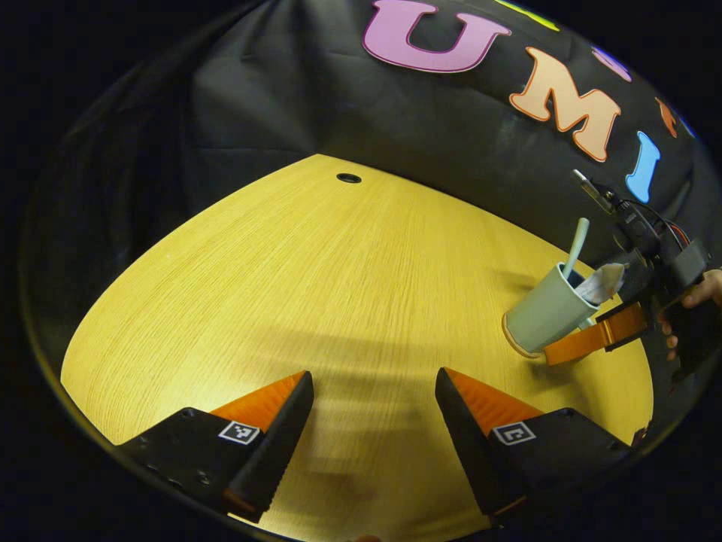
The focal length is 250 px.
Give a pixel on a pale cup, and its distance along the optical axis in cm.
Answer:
(544,318), 19.0 cm

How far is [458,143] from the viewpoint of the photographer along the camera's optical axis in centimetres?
43.4

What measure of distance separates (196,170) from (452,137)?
63.4 centimetres

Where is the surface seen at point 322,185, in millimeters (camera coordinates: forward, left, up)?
(432, 76, 186)

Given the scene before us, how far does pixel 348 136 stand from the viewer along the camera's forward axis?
1.596ft

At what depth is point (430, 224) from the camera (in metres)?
0.412

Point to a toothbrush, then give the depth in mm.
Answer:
[577,245], 170 mm

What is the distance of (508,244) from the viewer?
0.445 m

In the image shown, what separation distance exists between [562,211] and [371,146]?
0.529 m

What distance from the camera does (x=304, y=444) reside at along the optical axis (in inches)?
4.84

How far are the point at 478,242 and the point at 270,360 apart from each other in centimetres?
40.9

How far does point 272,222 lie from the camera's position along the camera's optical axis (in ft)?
1.039

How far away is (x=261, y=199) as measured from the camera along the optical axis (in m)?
0.355

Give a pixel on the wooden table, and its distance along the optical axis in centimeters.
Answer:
(317, 286), 25.0 centimeters

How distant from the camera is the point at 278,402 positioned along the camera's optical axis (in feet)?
0.327

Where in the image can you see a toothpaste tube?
[605, 282]

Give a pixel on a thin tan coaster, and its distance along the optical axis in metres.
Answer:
(514, 345), 0.227 metres

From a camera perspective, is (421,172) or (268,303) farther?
(421,172)

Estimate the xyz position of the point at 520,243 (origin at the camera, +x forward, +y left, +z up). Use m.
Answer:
(0.466, -0.366, 0.075)

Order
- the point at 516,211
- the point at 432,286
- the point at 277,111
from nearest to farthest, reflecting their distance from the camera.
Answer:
1. the point at 432,286
2. the point at 277,111
3. the point at 516,211

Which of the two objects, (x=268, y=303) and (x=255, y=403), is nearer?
(x=255, y=403)

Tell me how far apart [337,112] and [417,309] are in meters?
0.512
